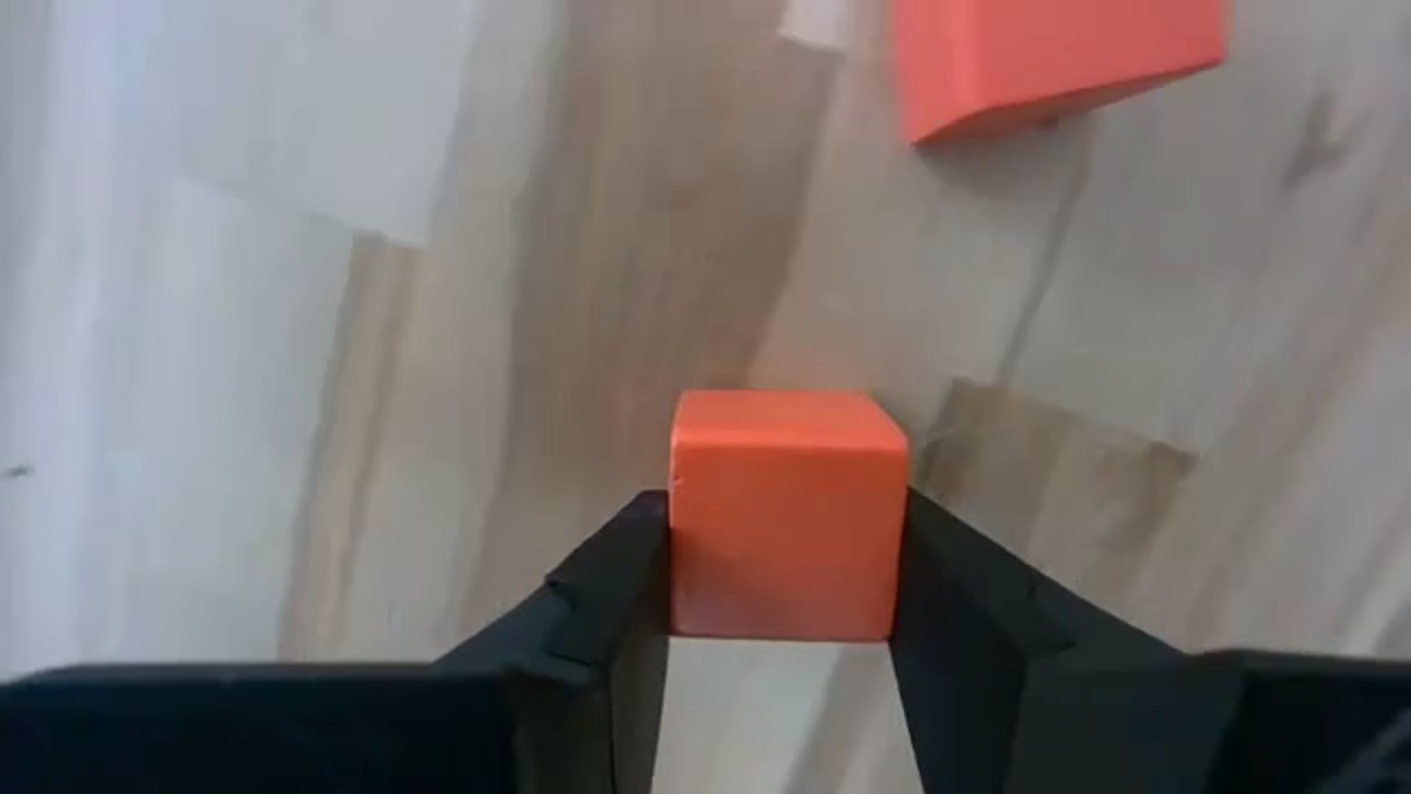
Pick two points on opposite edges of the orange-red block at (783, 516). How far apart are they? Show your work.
Real size ≈ 3.0 cm
Opposite edges: (671, 516), (902, 516)
Apparent size = 902 - 671 = 231 px
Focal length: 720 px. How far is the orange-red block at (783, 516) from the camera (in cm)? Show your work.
Depth = focal length * real size / apparent size = 720 * 3.0 / 231 = 9.4 cm
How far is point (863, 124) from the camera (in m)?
0.108
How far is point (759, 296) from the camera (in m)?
0.114
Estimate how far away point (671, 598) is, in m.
0.095
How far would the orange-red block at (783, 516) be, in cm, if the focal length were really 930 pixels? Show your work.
Depth = focal length * real size / apparent size = 930 * 3.0 / 231 = 12.1 cm
